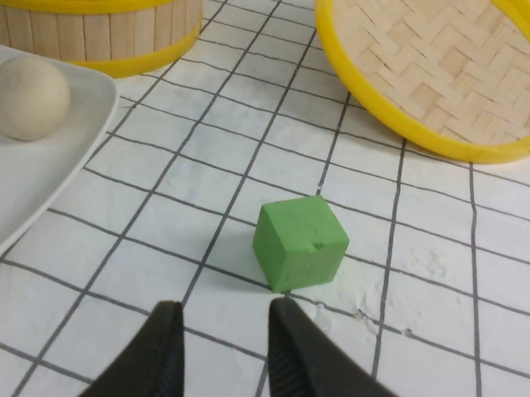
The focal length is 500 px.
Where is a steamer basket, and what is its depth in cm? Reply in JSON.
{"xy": [439, 61], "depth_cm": 40.8}
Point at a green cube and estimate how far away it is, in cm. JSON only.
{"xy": [301, 240], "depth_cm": 24.2}
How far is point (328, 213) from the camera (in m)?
0.256
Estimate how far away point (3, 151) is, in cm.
30.9
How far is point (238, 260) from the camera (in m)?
0.273
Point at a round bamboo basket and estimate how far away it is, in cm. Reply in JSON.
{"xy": [122, 37], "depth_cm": 37.0}
